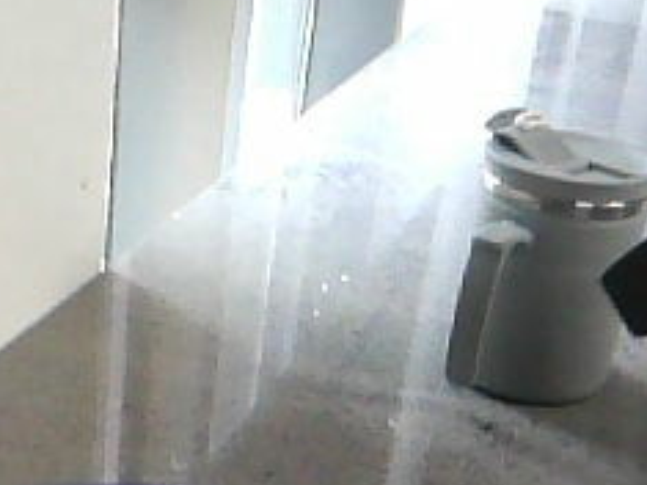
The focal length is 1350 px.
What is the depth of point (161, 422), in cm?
66.1
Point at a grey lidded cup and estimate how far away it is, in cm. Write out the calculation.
Pixel: (546, 260)
Opposite edges: (527, 404), (574, 127)
Size in pixels = √((574 − 527)² + (404 − 127)²) = 281 px
True size ≈ 14.7 cm
Depth = focal length × true size ÷ size in pixels = 1350 × 14.7 ÷ 281 = 70.6 cm
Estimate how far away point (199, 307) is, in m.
0.778
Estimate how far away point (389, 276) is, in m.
0.838
